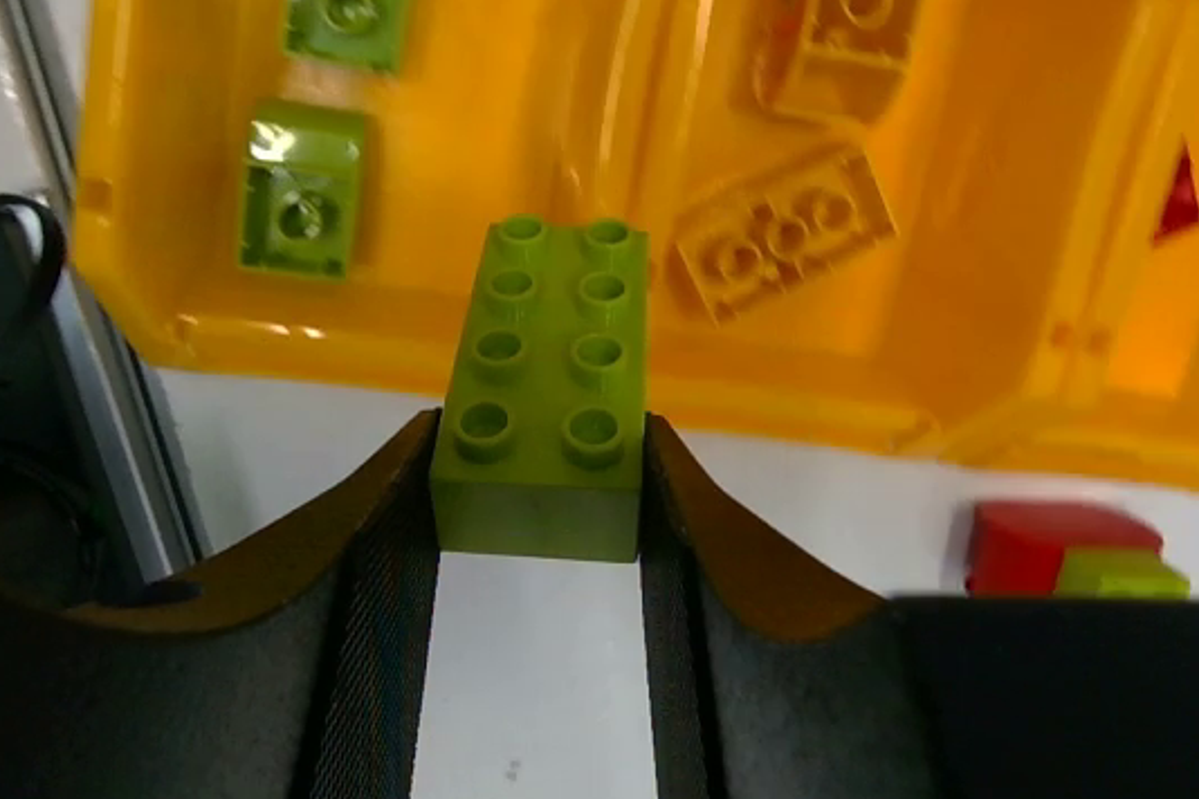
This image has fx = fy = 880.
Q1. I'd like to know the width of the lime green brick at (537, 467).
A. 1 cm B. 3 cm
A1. B

